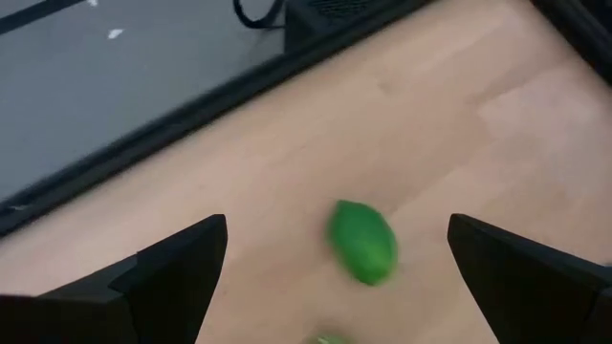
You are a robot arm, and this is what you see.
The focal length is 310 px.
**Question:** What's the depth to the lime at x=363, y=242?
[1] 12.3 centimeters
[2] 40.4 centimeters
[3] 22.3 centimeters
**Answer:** 3

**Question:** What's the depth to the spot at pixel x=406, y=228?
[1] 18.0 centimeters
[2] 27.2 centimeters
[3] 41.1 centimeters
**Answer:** 2

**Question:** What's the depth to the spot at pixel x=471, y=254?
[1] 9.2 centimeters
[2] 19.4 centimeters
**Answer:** 1

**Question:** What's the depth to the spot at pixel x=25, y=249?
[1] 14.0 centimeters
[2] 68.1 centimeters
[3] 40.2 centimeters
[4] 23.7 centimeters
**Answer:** 4

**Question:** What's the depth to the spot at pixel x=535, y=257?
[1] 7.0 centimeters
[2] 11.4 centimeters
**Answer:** 1

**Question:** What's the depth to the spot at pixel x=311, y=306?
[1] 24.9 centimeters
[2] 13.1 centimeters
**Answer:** 1

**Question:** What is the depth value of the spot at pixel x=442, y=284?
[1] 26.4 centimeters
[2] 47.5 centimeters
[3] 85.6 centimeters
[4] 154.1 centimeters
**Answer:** 1

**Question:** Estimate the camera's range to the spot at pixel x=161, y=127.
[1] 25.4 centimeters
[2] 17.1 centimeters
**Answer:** 1

